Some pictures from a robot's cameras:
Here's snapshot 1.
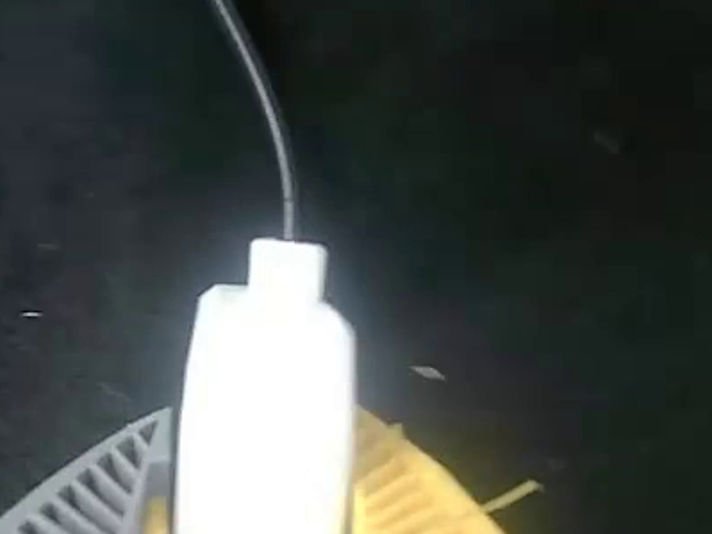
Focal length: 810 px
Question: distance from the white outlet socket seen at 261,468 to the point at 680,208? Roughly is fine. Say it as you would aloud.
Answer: eight centimetres

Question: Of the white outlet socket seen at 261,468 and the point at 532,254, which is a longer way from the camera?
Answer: the point at 532,254

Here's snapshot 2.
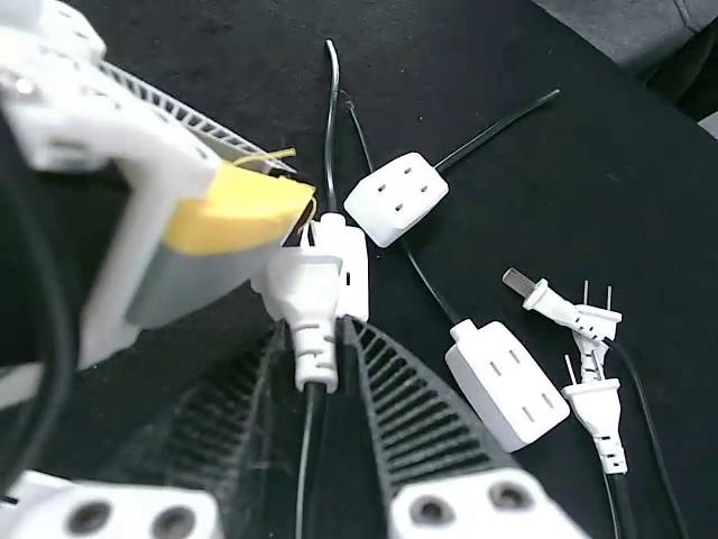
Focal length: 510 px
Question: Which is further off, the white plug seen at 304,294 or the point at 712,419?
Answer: the point at 712,419

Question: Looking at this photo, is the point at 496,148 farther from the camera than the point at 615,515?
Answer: yes

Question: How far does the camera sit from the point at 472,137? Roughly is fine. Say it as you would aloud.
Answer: thirty centimetres

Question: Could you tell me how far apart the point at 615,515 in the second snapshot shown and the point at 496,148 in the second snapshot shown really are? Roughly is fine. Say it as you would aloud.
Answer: nineteen centimetres

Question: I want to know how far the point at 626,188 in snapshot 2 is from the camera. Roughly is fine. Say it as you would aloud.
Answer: thirty-one centimetres

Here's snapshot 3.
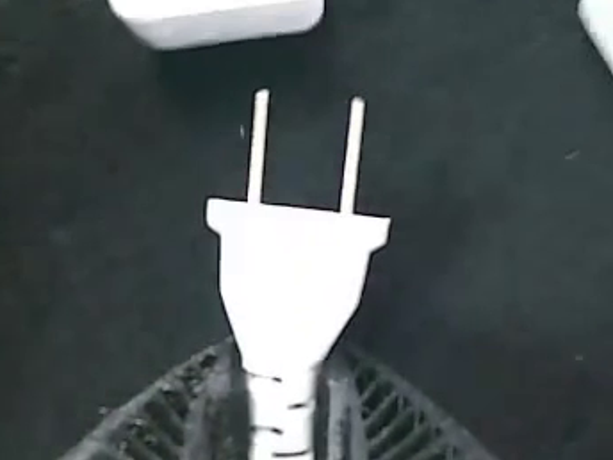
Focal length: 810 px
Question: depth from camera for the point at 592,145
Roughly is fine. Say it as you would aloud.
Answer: thirteen centimetres

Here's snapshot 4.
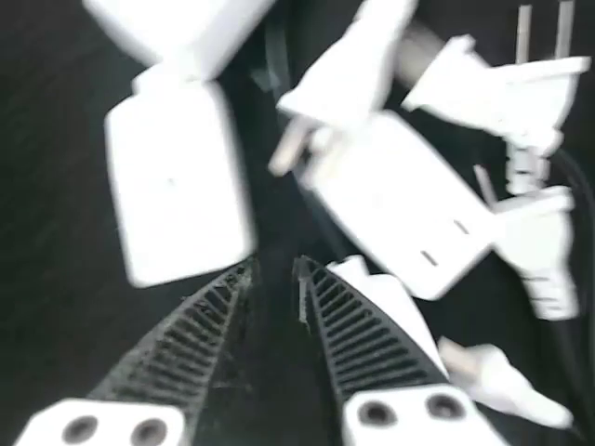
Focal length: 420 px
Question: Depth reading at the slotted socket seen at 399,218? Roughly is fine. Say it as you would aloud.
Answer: twelve centimetres

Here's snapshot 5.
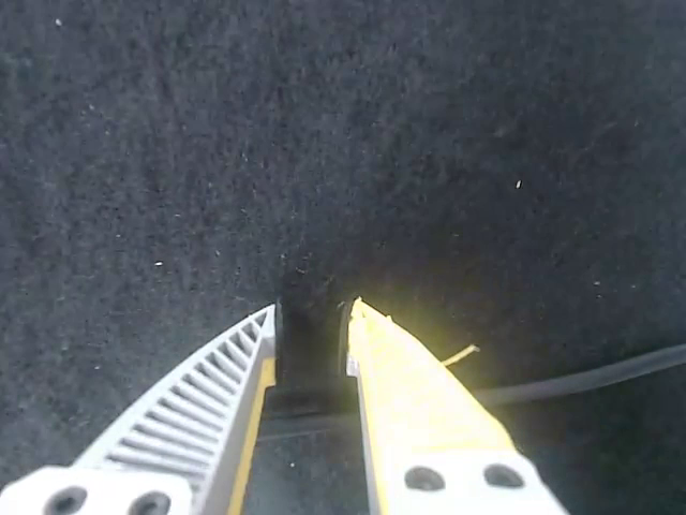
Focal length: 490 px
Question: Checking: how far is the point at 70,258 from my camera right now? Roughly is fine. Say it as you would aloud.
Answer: twelve centimetres

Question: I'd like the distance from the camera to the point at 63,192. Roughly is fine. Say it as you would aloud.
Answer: twelve centimetres

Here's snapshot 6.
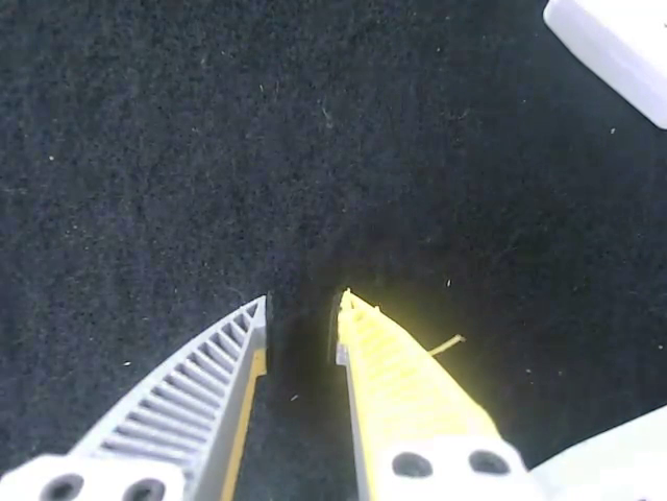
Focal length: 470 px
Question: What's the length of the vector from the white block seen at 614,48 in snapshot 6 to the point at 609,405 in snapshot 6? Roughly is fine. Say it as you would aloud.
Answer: nine centimetres

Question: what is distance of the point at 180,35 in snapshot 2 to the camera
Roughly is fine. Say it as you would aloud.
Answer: twenty-seven centimetres

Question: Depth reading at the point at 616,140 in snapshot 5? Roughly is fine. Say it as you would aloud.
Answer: twelve centimetres

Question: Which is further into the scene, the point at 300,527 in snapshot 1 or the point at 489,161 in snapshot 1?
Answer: the point at 489,161 in snapshot 1

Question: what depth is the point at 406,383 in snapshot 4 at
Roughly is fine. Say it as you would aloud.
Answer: eight centimetres

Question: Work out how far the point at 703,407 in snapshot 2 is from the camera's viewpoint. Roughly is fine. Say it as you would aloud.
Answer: twenty-five centimetres

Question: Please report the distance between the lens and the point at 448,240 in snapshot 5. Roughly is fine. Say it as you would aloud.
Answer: twelve centimetres

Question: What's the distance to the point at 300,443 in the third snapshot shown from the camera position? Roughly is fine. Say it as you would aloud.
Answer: eleven centimetres

